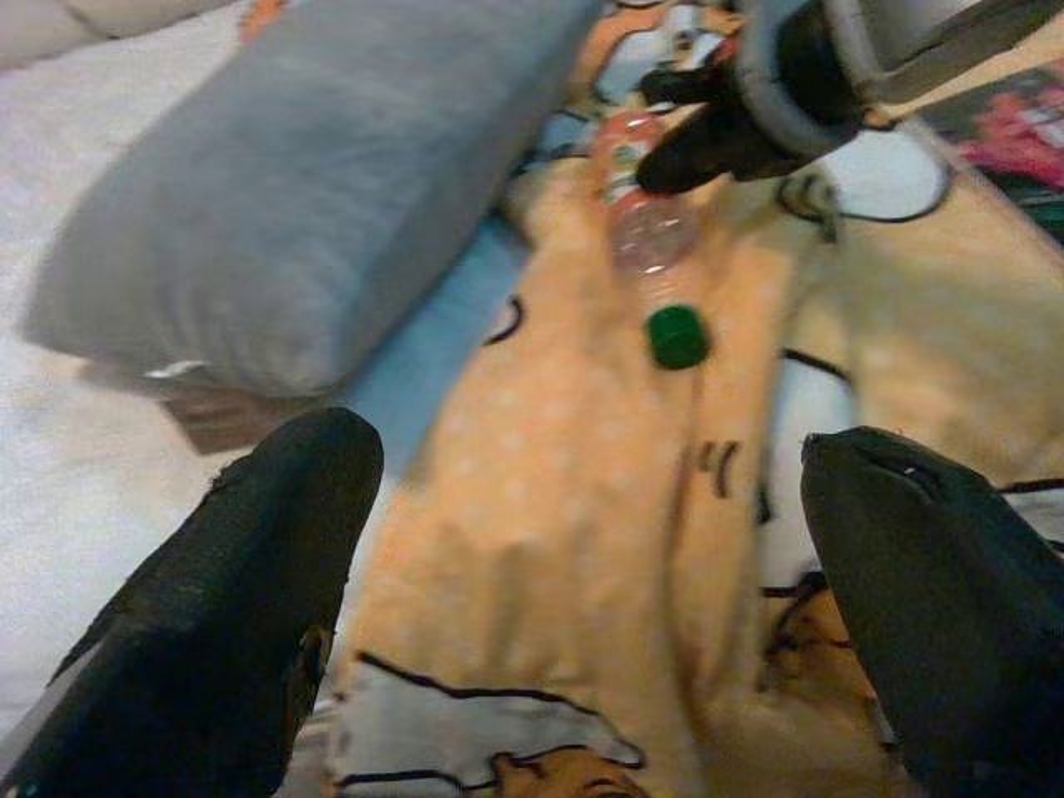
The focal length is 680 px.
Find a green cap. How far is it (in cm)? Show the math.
Pixel: (674, 328)
Edges: (670, 305), (686, 368)
Apparent size = √((686 − 670)² + (368 − 305)²) = 65 px
Physical size ≈ 3.3 cm
Distance from the camera = focal length × physical size ÷ apparent size = 680 × 3.3 ÷ 65 = 34.5 cm
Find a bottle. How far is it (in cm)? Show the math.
Pixel: (652, 228)
Edges: (610, 248), (695, 231)
Apparent size = √((695 − 610)² + (248 − 231)²) = 87 px
Physical size ≈ 4.6 cm
Distance from the camera = focal length × physical size ÷ apparent size = 680 × 4.6 ÷ 87 = 36.0 cm
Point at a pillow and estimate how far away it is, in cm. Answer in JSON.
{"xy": [263, 236], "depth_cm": 30.7}
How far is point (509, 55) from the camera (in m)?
0.410
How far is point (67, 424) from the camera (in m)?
0.440
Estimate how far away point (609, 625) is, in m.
0.321
